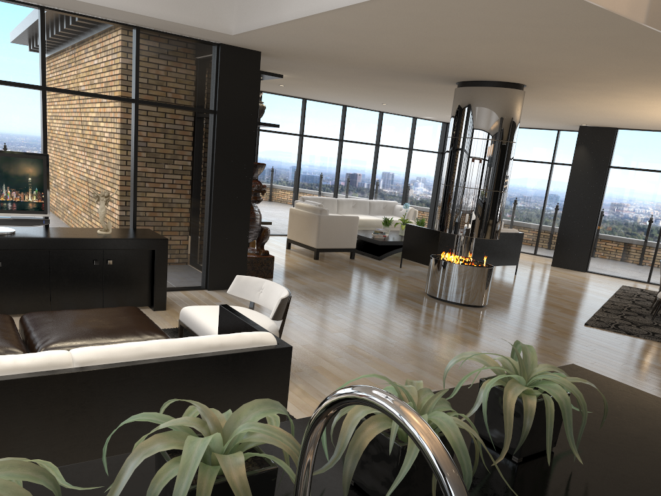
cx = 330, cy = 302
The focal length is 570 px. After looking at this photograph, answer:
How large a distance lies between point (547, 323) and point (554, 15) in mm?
4008

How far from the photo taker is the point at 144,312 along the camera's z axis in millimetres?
5689

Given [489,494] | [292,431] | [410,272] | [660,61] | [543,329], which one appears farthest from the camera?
[410,272]

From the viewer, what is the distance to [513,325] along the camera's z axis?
21.9 feet

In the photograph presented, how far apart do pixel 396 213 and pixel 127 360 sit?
424 inches

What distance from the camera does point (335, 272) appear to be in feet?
28.4

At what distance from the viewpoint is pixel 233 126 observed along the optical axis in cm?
642

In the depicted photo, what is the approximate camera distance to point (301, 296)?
699 cm

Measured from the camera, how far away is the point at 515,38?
177 inches

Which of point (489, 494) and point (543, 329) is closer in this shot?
point (489, 494)

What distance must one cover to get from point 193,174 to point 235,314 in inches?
141

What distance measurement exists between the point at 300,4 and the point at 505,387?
4.24 metres

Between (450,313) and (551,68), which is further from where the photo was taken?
(450,313)

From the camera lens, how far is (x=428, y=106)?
10384 millimetres

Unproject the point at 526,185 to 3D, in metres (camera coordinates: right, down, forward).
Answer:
(4.40, -2.64, 12.81)

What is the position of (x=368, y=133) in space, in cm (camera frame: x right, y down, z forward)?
(82, -368, 1238)

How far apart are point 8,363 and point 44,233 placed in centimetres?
341

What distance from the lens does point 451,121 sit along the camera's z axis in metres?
7.20

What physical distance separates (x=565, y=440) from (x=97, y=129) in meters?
5.62

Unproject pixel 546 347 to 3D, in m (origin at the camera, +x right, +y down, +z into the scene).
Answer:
(2.26, 0.46, 5.96)

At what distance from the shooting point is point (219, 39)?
588cm

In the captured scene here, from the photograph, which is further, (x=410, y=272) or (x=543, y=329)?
(x=410, y=272)

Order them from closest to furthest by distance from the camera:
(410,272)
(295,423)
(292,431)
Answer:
(292,431) → (295,423) → (410,272)
